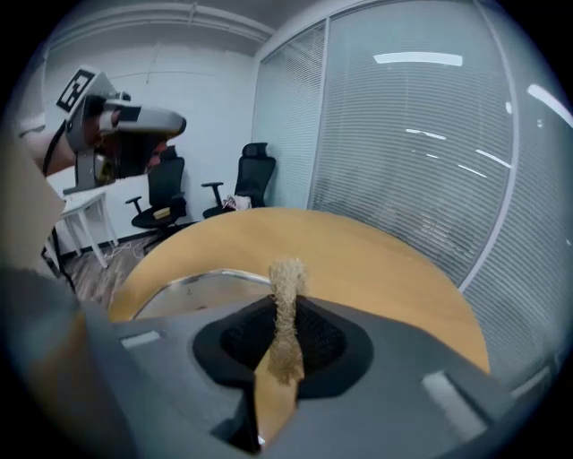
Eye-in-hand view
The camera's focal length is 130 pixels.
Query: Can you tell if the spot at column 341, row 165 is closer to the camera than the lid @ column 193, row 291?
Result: nope
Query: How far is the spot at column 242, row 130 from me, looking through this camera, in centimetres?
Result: 149.4 centimetres
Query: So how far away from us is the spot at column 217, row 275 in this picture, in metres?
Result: 0.255 metres
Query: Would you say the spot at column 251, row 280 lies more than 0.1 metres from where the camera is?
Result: yep
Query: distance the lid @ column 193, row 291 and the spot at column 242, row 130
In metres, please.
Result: 1.943 metres
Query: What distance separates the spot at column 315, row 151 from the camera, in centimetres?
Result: 88.1 centimetres
